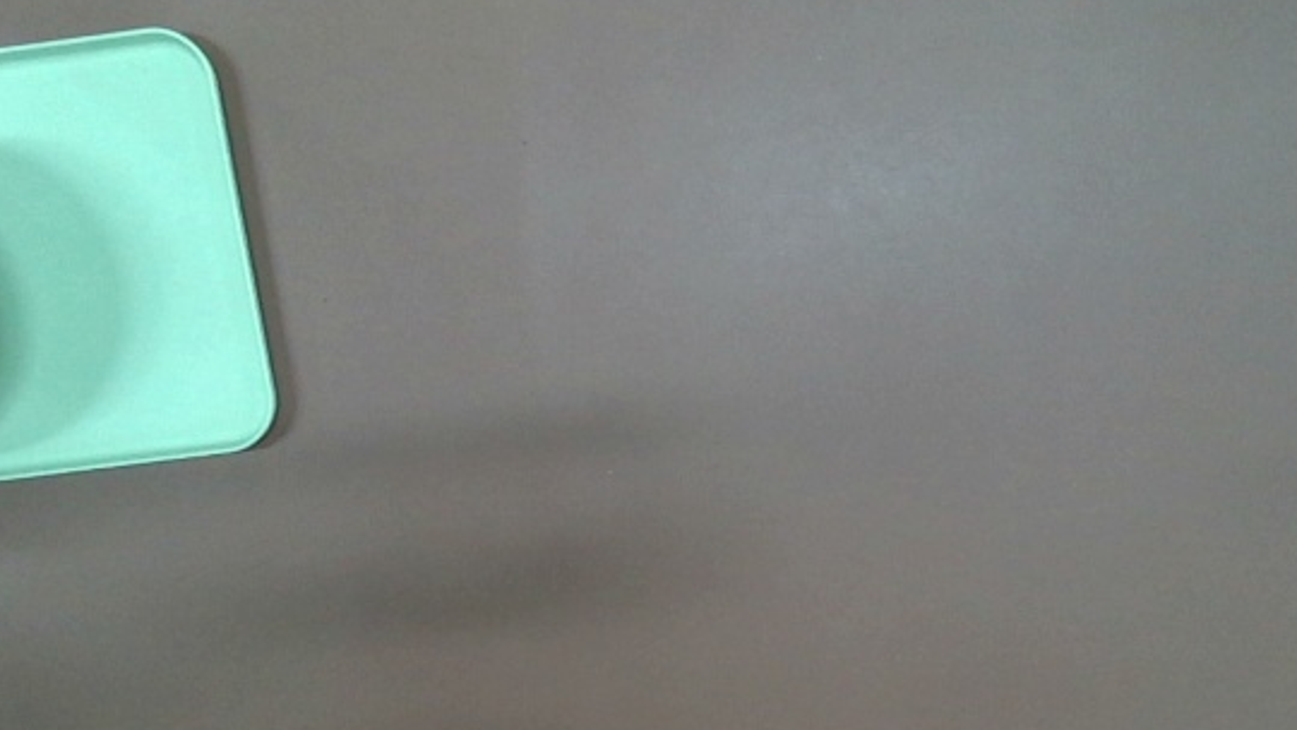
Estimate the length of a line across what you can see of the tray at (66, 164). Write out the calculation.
Real size: about 26.7 cm
Edges: (40, 44), (92, 466)
Size in pixels = sqrt((92 - 40)^2 + (466 - 44)^2) = 425 px
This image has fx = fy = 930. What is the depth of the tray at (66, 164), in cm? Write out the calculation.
Distance from the camera = focal length * real size / size in pixels = 930 * 26.7 / 425 = 58.4 cm
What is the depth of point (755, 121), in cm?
57.2
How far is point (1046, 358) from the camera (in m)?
0.591
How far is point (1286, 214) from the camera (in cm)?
57.3
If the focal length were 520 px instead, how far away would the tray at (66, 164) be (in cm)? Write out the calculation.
Distance from the camera = focal length * real size / size in pixels = 520 * 26.7 / 425 = 32.7 cm
